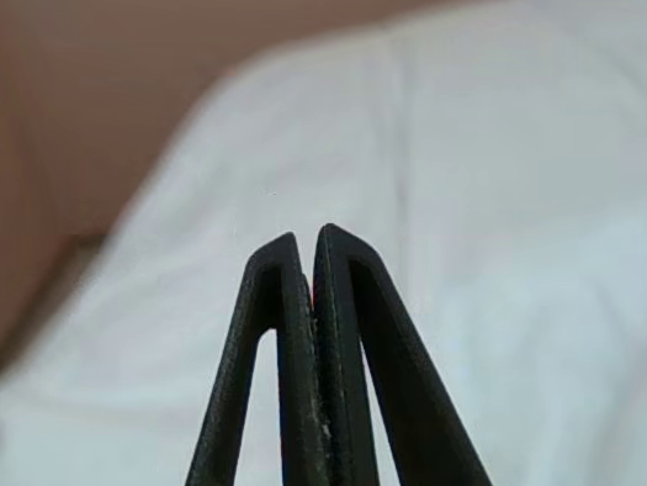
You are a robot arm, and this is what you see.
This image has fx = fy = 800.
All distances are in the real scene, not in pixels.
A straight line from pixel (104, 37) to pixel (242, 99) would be 1.17 m long.
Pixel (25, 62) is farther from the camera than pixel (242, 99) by 0.98 m.
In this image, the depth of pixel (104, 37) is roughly 2.45 m.
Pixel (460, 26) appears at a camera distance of 1.57 m.
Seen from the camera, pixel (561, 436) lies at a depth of 0.45 m.
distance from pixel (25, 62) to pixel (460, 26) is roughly 1.49 m
